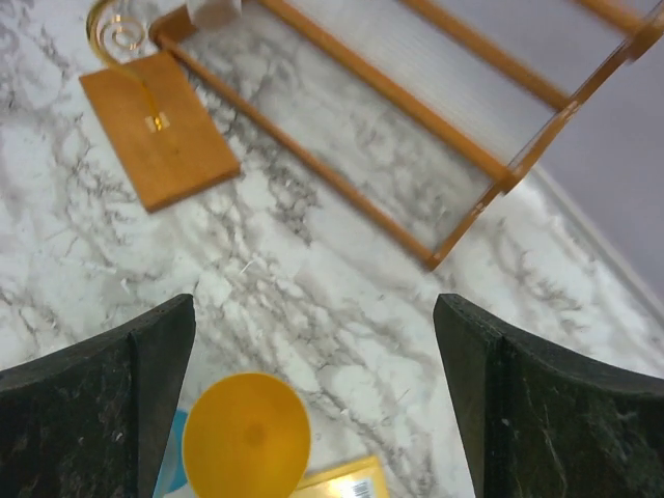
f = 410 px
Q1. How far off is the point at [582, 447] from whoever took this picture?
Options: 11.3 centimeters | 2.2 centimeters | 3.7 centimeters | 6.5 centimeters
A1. 6.5 centimeters

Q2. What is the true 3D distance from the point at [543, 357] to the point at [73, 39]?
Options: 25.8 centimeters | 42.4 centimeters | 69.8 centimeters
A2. 69.8 centimeters

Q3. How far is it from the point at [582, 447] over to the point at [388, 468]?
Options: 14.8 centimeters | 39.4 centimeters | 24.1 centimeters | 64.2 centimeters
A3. 39.4 centimeters

